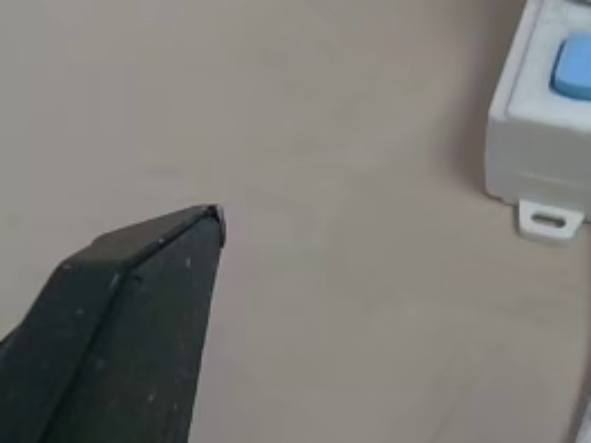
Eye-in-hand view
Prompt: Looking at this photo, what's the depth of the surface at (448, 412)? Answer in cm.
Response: 19.0 cm.

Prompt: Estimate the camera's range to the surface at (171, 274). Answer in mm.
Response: 88 mm.

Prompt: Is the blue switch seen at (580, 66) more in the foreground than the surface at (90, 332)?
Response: Nope.

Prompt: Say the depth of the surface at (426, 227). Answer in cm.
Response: 22.0 cm.

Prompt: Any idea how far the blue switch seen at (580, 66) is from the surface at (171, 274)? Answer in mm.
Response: 137 mm.

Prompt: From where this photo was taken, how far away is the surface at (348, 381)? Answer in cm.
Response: 20.0 cm.

